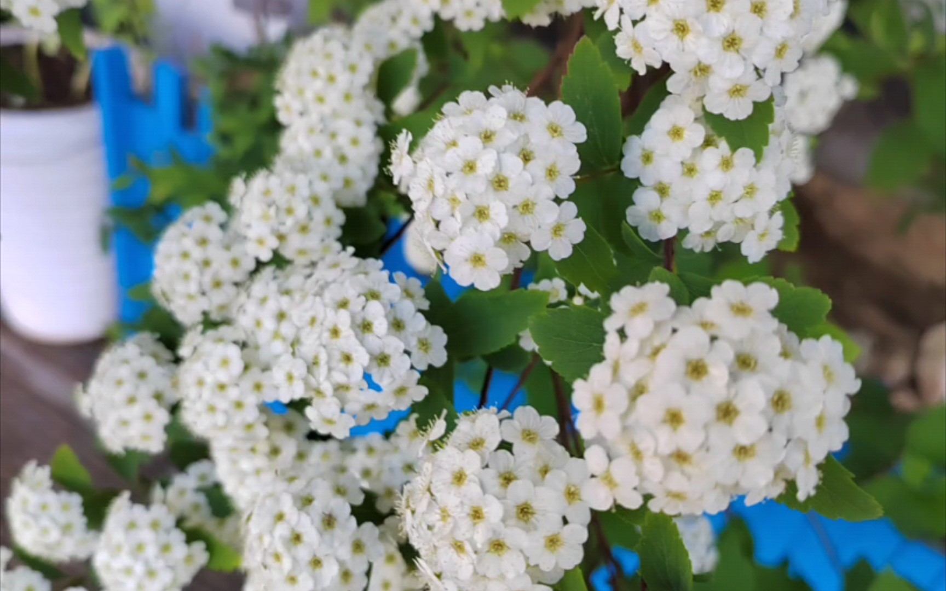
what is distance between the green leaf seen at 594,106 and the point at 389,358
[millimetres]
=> 63
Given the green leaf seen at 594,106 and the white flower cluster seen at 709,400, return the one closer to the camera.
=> white flower cluster
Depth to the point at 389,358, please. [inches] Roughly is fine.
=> 10
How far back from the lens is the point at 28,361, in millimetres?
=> 305
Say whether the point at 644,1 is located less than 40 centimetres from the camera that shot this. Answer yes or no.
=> yes
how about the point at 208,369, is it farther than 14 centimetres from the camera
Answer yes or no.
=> yes
